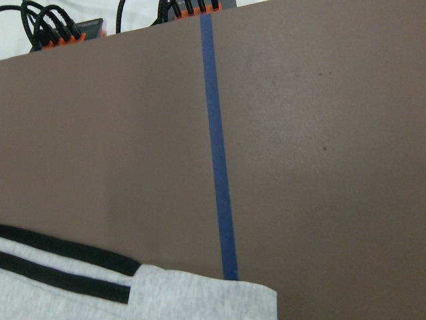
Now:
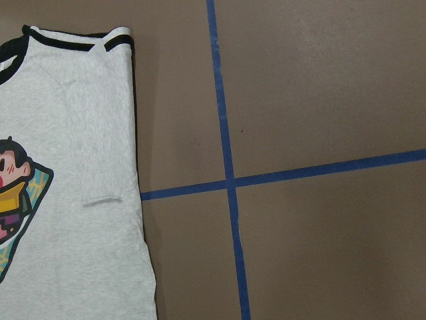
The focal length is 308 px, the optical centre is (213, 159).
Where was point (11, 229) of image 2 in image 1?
out of view
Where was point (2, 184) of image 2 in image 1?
out of view
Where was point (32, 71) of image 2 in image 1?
out of view
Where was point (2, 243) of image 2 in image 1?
out of view
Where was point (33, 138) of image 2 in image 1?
out of view
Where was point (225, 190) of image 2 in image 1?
out of view
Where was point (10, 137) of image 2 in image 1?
out of view
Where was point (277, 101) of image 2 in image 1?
out of view
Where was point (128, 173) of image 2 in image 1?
out of view
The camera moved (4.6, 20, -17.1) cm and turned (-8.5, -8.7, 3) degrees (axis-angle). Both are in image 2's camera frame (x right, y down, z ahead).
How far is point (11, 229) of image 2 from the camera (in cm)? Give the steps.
Match in image 1: out of view, so can't triangulate
Depth ~ 44.4 cm
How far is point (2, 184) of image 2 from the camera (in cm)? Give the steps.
Match in image 1: out of view, so can't triangulate
Depth ~ 46.4 cm
